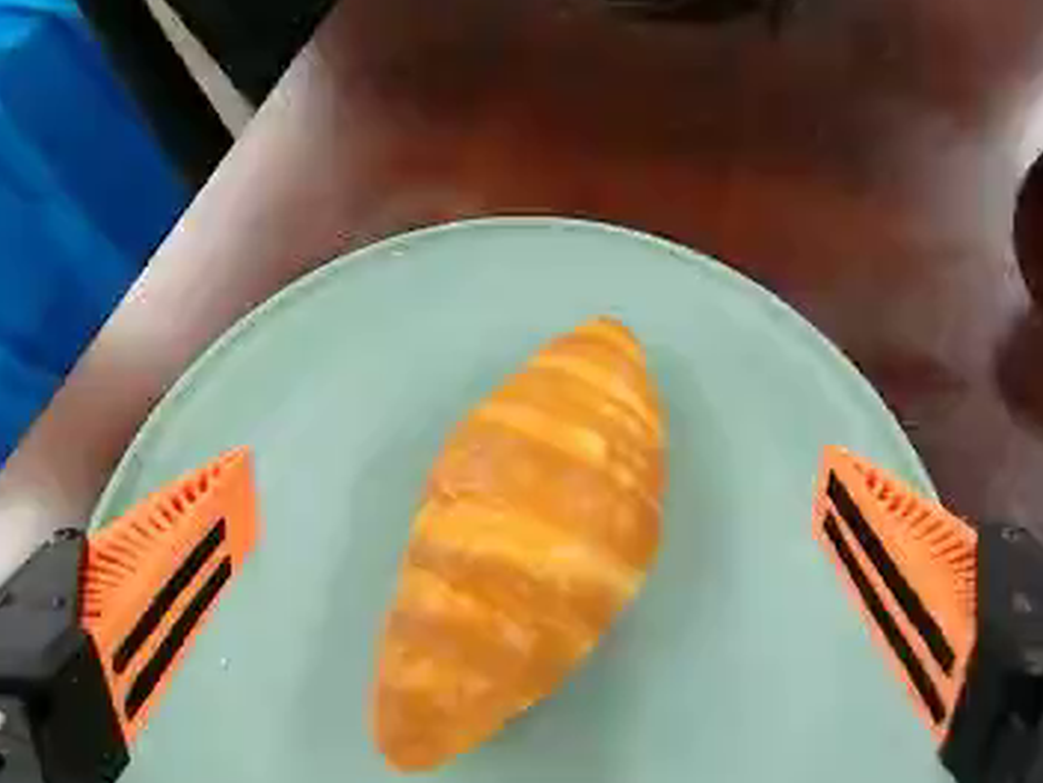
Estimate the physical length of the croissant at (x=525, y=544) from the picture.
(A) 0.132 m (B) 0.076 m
A
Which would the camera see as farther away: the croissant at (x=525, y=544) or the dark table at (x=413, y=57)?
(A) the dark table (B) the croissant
A
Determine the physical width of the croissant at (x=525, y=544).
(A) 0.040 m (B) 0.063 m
B
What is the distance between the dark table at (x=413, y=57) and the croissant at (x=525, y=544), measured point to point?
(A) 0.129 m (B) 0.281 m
B
